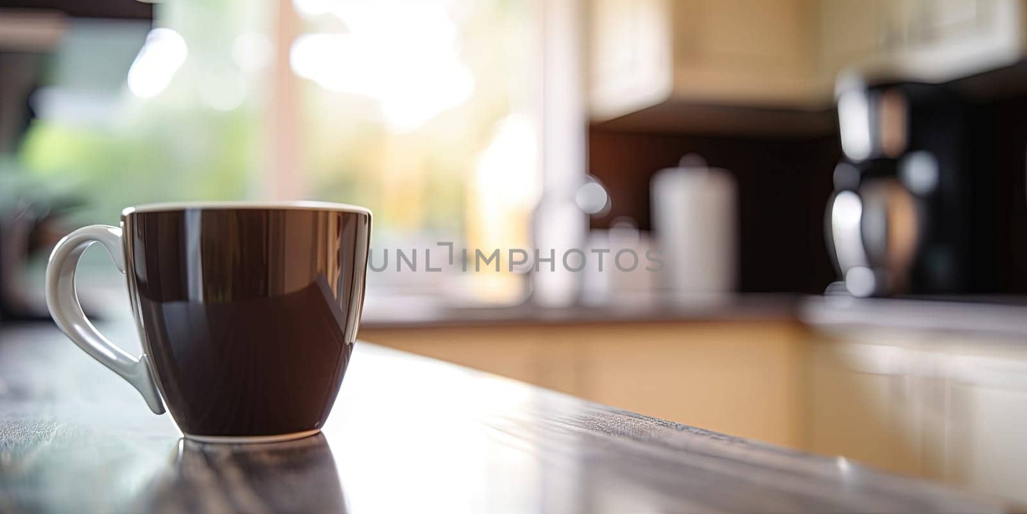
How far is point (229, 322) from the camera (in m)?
0.383
